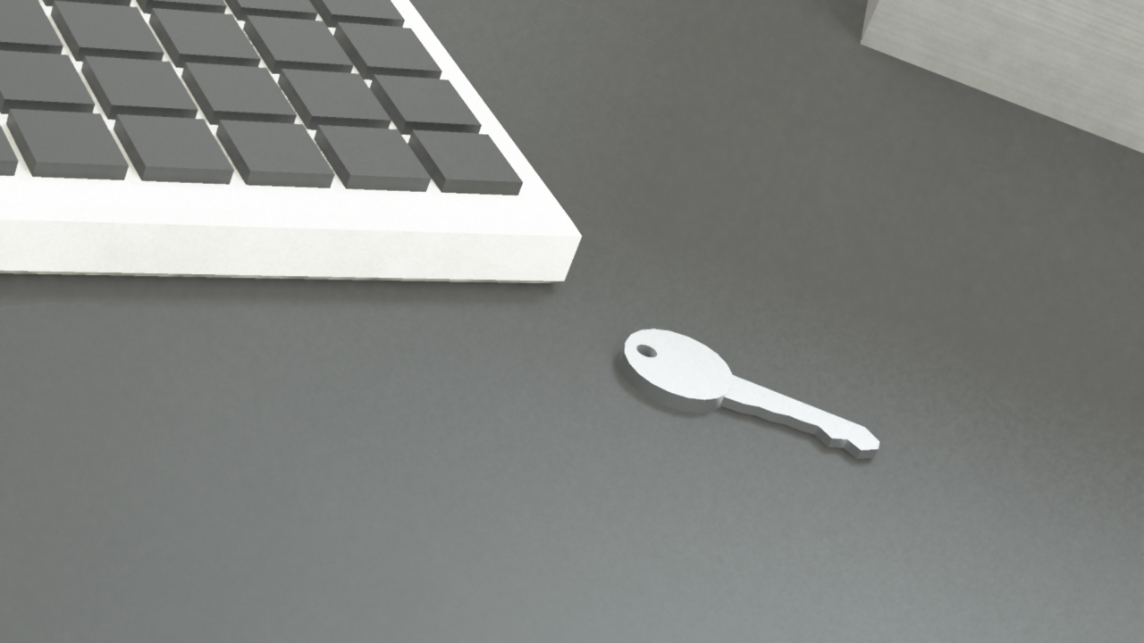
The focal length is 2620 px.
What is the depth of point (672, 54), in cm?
58.1
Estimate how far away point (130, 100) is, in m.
0.451
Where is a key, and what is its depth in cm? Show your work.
Position in the image: (713, 387)
Endpoints: (624, 347), (866, 457)
Size in pixels = √((866 − 624)² + (457 − 347)²) = 266 px
True size ≈ 4.7 cm
Distance = focal length × true size / size in pixels = 2620 × 4.7 / 266 = 46.3 cm
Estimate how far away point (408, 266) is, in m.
0.461
